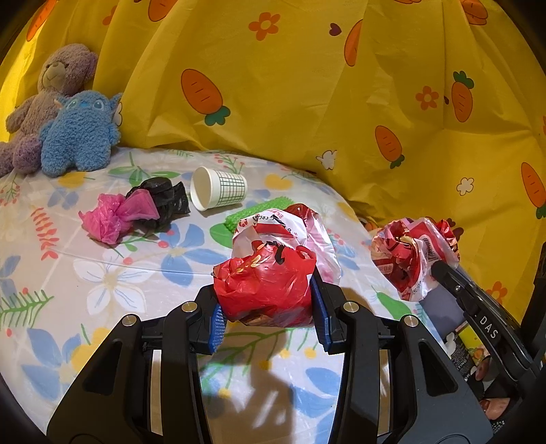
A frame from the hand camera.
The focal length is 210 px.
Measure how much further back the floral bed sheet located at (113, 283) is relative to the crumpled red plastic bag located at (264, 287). 0.077 m.
